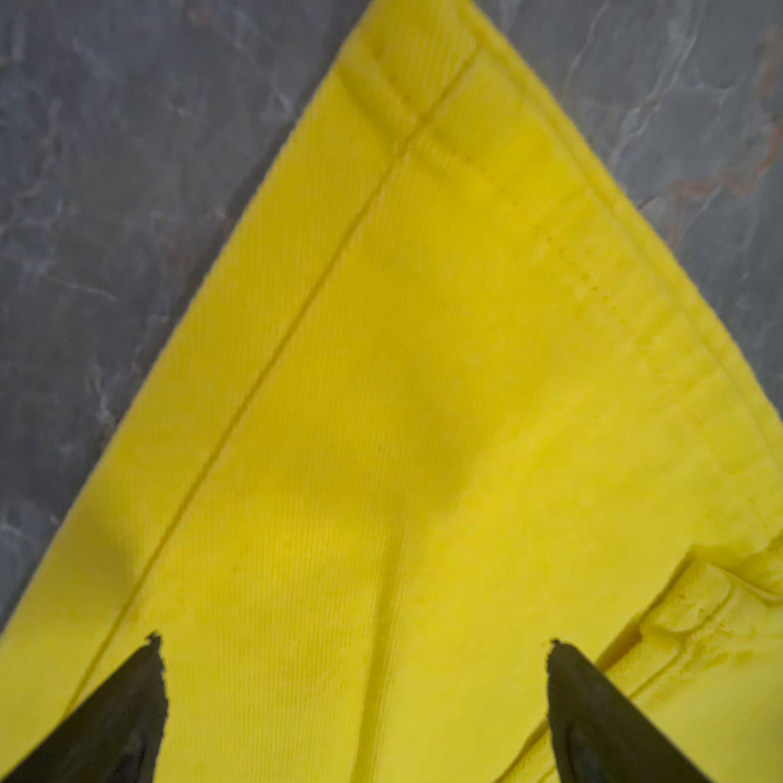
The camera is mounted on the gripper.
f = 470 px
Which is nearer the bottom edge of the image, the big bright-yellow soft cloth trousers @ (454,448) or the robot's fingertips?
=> The robot's fingertips.
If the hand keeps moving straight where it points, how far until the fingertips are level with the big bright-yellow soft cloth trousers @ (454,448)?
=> Around 1.4in.
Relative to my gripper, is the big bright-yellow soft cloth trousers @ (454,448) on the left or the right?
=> Right.
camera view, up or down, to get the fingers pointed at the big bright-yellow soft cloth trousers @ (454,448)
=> Up.
